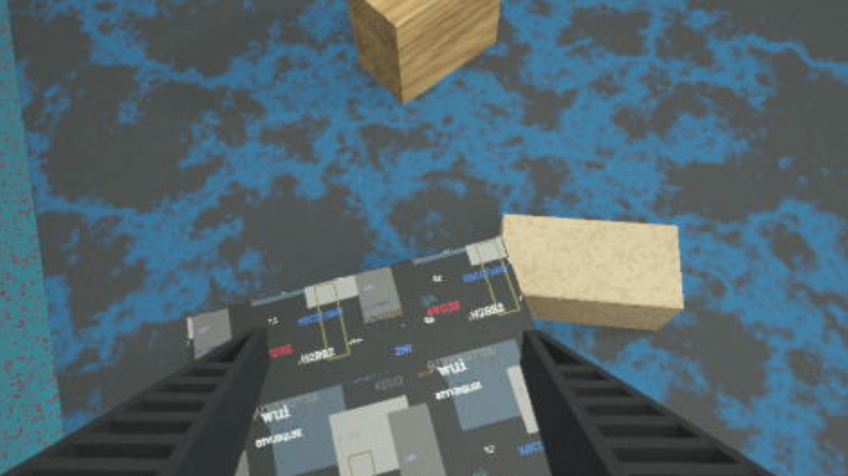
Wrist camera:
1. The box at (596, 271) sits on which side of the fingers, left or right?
right
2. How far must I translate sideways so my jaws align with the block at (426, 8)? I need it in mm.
right 16 millimeters
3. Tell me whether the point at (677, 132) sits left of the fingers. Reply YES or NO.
NO
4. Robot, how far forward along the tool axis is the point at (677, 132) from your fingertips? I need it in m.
0.224 meters
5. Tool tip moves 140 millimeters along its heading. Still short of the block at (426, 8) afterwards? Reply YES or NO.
YES
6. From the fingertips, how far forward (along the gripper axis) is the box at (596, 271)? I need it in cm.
12.8 centimeters
